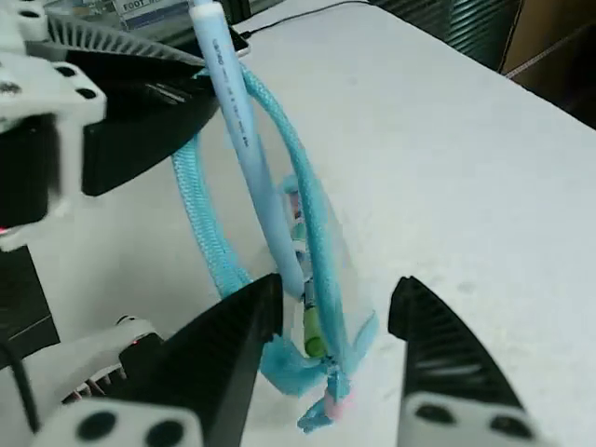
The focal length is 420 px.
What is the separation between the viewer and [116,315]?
42.5cm

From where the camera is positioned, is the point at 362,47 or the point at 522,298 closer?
the point at 522,298

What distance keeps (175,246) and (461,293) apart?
30.1 cm

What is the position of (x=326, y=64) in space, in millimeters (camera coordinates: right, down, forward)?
(49, -233, 638)

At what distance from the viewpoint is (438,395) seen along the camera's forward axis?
0.272ft

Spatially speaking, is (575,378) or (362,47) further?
(362,47)

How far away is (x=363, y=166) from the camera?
0.511 metres

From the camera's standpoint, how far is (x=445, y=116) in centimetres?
54.6

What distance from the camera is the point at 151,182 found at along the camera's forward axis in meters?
0.529

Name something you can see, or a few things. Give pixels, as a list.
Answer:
- green marker (314,334)

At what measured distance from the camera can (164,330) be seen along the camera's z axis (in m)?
0.410

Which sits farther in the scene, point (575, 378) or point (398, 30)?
point (398, 30)

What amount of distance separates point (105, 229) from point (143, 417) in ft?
1.512

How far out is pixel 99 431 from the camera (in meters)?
0.072

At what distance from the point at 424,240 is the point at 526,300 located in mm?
107

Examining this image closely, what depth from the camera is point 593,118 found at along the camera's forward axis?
139.4 centimetres

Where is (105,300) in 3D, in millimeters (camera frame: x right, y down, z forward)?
(-195, 85, 436)

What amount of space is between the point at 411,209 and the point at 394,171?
0.059 meters
